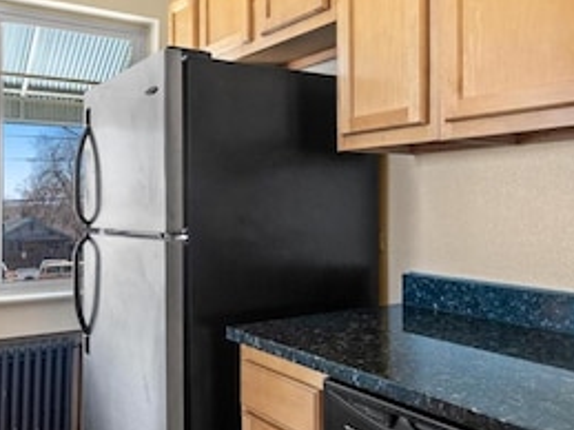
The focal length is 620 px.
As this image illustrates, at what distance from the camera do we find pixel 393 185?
2.15 metres

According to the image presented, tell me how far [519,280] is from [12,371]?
2181 millimetres

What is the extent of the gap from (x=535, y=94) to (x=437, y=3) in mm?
382

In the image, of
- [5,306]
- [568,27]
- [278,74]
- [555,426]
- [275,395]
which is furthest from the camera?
[5,306]

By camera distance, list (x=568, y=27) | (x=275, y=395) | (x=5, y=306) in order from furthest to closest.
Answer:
(x=5, y=306), (x=275, y=395), (x=568, y=27)

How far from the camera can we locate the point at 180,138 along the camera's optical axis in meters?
1.71

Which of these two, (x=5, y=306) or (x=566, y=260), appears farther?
(x=5, y=306)

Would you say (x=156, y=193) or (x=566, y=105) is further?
(x=156, y=193)

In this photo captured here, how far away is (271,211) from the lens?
1.88m

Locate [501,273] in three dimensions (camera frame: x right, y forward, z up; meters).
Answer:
(0.62, 1.82, -0.17)

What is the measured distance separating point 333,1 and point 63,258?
1887 mm

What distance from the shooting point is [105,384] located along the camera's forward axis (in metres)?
2.11

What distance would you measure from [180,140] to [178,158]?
0.05m

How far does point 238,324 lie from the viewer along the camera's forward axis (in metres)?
1.80

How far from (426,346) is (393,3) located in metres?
0.90

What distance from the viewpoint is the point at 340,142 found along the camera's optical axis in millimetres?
1857

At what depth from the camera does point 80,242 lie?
224 centimetres

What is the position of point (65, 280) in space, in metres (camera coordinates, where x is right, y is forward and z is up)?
(-1.08, 3.01, -0.32)

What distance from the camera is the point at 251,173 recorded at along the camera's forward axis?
1.84m

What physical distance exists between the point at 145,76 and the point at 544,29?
1078 mm

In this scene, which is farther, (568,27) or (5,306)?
(5,306)

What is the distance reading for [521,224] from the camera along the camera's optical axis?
5.78 feet

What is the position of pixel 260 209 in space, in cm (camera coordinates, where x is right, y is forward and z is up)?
(-8, 186, 2)
